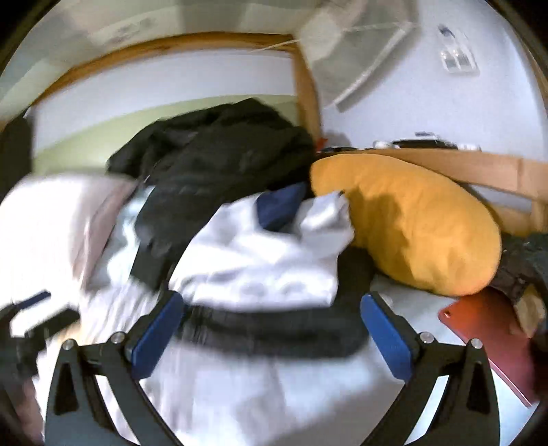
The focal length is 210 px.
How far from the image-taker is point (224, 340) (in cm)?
21.2

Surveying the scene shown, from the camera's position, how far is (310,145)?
60.8 centimetres

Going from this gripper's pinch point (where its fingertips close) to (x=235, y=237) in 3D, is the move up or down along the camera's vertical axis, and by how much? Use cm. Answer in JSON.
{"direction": "up", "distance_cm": 2.9}

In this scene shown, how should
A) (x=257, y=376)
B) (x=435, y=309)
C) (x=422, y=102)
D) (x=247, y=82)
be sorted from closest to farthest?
1. (x=257, y=376)
2. (x=435, y=309)
3. (x=422, y=102)
4. (x=247, y=82)

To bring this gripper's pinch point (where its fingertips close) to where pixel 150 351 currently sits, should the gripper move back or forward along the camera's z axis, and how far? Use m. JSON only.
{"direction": "back", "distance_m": 0.064}

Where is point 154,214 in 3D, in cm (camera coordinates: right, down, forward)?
(-24.0, -3.6, 38.2)

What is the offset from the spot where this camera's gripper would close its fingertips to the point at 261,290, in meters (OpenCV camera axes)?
(-0.013, 0.029, 0.102)

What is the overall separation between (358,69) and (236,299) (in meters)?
0.694

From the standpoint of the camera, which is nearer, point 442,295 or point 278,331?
point 278,331

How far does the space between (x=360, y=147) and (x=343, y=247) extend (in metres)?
0.607

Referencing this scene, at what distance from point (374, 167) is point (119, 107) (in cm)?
100.5

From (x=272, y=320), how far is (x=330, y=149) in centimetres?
73.0

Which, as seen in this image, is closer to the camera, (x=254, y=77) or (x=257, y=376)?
(x=257, y=376)

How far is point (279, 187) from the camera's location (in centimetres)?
53.9

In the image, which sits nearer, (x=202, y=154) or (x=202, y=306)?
(x=202, y=306)

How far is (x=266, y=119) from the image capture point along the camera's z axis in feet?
2.175

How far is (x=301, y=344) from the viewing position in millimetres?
194

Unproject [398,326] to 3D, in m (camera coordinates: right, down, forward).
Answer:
(0.054, 0.040, 0.070)

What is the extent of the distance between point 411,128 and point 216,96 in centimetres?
77.0

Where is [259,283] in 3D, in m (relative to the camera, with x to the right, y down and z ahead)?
(-0.014, 0.057, 0.230)

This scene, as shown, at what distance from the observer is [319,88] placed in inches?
26.41

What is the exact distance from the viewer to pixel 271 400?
0.161 meters

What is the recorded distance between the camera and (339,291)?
218 millimetres

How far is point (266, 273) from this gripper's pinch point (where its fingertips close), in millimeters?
94

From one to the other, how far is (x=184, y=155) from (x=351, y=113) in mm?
628

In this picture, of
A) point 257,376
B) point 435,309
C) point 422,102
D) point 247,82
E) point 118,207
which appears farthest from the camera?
point 247,82

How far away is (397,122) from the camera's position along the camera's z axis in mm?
499
